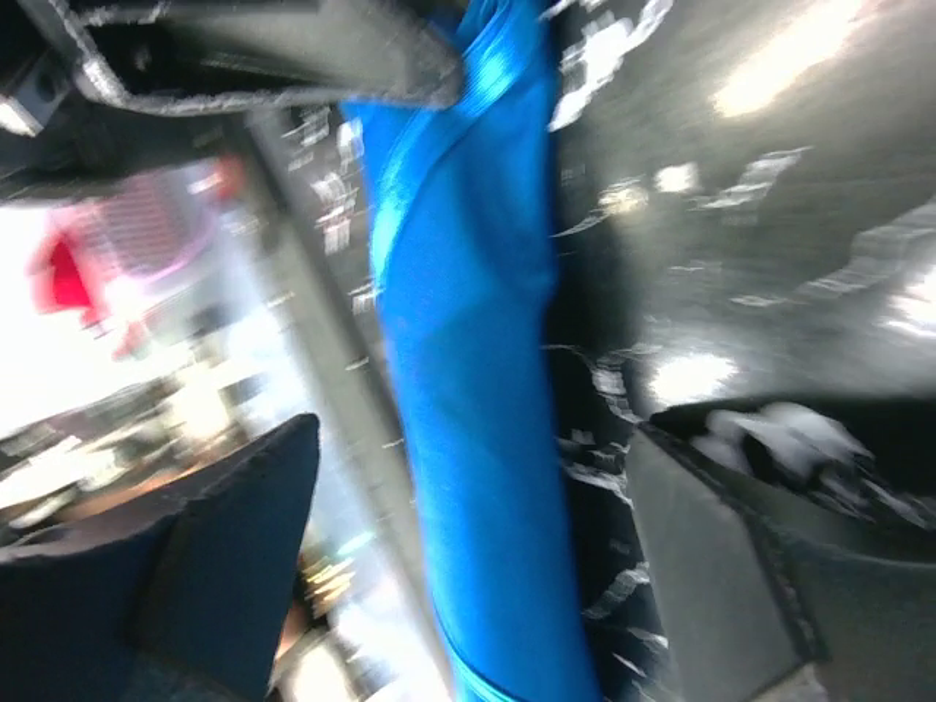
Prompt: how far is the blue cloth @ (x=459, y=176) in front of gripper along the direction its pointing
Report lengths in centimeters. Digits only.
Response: 4.4

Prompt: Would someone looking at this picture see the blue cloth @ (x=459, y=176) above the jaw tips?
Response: yes

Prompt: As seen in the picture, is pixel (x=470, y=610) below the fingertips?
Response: yes

